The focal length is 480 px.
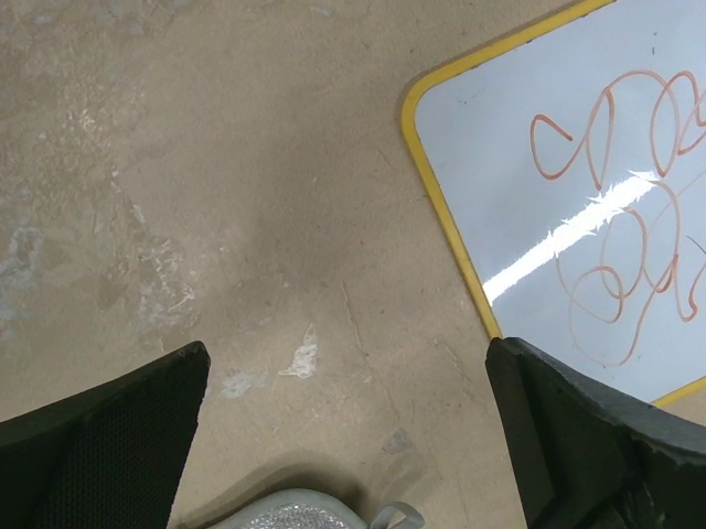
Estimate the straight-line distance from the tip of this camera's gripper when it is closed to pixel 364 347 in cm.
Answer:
9.2

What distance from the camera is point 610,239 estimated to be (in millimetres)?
230

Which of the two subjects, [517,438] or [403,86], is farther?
[403,86]

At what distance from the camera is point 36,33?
0.201 m

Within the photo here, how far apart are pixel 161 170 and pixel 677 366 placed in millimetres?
283

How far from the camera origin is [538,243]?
0.229 m

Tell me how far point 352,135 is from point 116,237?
0.117 meters

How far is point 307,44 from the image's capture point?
0.676 ft

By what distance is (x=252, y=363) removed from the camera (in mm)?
238

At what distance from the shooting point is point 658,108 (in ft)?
0.708

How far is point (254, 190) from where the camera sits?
21.9 cm

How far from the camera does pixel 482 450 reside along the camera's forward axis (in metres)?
0.256

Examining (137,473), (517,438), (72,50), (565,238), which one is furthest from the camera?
(565,238)

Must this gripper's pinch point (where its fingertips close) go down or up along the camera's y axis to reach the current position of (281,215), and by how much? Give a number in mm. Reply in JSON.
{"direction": "up", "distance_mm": 48}

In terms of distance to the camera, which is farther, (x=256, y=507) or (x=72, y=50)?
(x=256, y=507)

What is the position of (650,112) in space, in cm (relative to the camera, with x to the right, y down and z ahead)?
(14.2, -7.2, 21.6)

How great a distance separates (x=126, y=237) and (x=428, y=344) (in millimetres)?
152

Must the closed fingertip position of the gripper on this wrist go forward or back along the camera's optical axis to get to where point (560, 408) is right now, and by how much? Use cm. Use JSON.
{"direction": "back", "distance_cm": 4.9}

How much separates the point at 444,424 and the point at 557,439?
157mm

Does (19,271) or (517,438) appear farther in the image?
(19,271)

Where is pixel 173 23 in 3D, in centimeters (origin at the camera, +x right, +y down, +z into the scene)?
(-7.5, -10.1, 20.2)

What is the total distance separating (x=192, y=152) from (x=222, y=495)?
17.7 centimetres

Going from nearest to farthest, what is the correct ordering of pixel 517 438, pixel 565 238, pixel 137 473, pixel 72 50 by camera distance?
1. pixel 137 473
2. pixel 517 438
3. pixel 72 50
4. pixel 565 238

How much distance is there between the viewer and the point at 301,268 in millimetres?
228

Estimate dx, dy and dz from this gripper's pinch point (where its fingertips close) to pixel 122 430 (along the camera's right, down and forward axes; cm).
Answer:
(-4.8, 0.8, -4.9)

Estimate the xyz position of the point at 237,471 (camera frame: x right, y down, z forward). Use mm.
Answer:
(-60, 109, 252)
